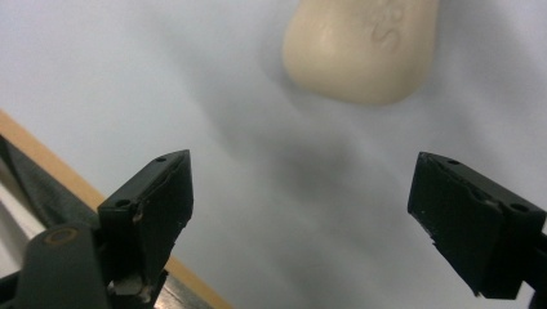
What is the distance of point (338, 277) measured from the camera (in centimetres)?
16.3

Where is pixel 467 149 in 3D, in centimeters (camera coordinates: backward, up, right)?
(-13.2, 0.2, 9.2)

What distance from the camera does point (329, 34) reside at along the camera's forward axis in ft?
0.304

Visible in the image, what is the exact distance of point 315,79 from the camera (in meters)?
0.103

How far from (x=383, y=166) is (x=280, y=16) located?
0.277ft

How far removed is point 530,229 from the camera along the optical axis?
0.196 feet

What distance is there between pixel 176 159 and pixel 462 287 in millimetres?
176

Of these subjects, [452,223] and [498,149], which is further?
[498,149]

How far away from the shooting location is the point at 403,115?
5.04 inches

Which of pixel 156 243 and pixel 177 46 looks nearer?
pixel 156 243

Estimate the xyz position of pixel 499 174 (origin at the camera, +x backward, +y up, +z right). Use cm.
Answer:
(-13.5, -1.0, 11.0)

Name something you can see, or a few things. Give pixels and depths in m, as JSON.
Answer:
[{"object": "bar", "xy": [363, 45], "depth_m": 0.090}]

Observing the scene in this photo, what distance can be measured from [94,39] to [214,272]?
13.7cm

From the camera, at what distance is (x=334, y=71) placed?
9.7 centimetres

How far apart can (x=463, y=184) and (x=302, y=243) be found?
9.9 cm

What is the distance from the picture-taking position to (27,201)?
0.635 ft

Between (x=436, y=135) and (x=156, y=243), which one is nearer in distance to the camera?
(x=156, y=243)

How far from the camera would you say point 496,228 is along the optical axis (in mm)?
62
